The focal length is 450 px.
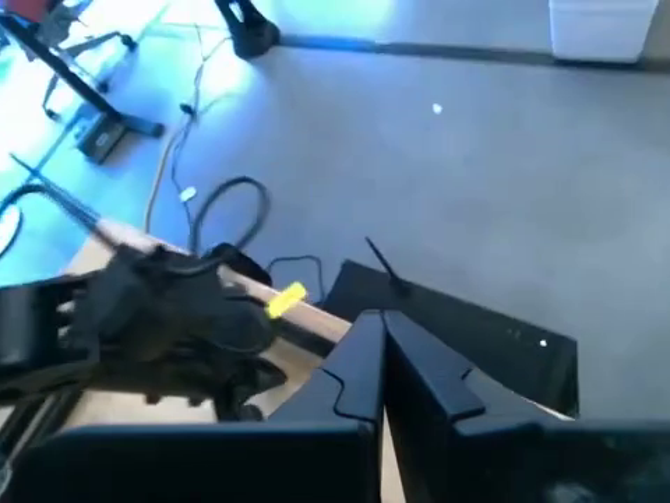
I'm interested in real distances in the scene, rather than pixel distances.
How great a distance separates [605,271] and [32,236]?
243.8 centimetres

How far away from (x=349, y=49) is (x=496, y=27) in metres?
0.623

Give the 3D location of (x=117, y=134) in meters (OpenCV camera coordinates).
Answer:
(-1.072, -0.576, 2.244)

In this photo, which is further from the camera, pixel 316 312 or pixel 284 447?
pixel 316 312

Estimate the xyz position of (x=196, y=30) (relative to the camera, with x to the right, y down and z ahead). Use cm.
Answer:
(-78.4, -125.1, 256.1)

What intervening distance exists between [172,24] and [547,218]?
8.012ft

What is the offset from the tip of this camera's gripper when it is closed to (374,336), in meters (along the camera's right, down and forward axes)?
(-0.004, -0.002, -0.020)

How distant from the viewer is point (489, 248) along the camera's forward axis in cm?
136.1

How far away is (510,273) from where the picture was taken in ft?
4.277

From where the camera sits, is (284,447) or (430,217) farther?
(430,217)

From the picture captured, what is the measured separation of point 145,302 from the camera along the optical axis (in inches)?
11.74

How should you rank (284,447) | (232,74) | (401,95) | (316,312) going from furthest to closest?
(232,74) → (401,95) → (316,312) → (284,447)

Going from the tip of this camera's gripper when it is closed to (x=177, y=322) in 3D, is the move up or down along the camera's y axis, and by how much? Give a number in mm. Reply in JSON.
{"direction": "down", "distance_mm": 29}

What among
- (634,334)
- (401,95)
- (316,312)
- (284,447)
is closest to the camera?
(284,447)

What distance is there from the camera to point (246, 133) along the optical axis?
79.30 inches

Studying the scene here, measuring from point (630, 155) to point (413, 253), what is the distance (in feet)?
2.326

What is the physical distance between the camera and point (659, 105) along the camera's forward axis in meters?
1.383

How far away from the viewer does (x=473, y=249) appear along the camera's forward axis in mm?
1377

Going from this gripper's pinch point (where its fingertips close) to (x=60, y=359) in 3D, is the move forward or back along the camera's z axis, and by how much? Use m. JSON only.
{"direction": "forward", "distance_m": 0.187}

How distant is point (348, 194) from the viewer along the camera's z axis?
1648 mm

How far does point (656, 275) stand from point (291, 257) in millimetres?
1089

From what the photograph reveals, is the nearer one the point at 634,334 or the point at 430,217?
the point at 634,334

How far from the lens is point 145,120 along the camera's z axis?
2.307 m

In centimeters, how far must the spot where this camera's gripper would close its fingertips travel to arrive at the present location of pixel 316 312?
40.2

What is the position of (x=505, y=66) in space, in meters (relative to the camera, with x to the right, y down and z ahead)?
(0.630, -0.681, 1.656)

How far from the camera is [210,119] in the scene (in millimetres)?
2160

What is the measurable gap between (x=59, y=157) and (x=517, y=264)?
2.408 meters
